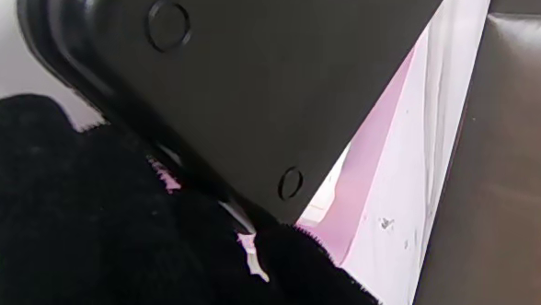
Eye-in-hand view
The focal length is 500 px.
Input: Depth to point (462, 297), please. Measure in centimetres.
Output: 50.1 centimetres.
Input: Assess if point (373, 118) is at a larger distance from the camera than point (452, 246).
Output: Nope.
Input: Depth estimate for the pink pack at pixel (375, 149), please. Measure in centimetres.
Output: 30.3 centimetres.
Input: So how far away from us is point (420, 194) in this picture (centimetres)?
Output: 50.1 centimetres.
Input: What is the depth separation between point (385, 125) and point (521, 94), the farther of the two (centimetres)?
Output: 20.7 centimetres.
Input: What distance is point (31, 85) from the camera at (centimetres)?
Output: 19.6 centimetres.
